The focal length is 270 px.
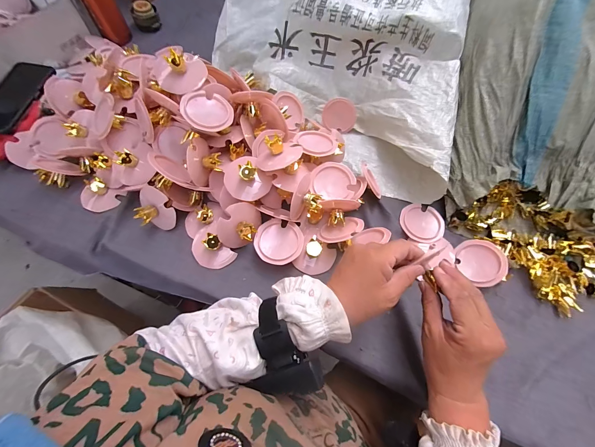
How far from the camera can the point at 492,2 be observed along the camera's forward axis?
492 mm

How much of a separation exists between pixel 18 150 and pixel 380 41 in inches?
29.67

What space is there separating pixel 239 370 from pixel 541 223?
585 millimetres

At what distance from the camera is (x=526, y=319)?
0.44m

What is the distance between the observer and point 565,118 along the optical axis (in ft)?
1.45

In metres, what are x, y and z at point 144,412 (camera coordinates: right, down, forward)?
(-0.116, 0.143, 0.206)

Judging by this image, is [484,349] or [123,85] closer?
[484,349]

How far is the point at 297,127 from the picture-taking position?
1.750 feet

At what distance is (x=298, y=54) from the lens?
607mm

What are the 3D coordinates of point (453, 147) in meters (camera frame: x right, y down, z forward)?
(0.282, -0.136, 0.489)

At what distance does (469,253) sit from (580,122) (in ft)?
0.90

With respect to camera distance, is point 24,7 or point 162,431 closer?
point 162,431

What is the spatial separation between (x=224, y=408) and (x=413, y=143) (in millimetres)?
484

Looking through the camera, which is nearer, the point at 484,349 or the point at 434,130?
the point at 484,349

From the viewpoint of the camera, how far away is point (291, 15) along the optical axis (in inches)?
22.20

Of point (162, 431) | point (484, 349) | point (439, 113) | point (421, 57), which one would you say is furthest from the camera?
point (421, 57)

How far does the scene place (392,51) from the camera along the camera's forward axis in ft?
1.82

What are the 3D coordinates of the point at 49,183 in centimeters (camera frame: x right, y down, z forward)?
(-45.9, -7.4, 50.1)

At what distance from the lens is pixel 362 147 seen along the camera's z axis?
57.4 centimetres

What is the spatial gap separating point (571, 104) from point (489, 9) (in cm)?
22.6

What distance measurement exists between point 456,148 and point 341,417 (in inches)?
18.57

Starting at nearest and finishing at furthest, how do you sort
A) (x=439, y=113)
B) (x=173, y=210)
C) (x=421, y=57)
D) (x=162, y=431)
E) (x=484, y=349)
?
1. (x=162, y=431)
2. (x=484, y=349)
3. (x=173, y=210)
4. (x=439, y=113)
5. (x=421, y=57)

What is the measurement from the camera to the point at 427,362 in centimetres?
29.6
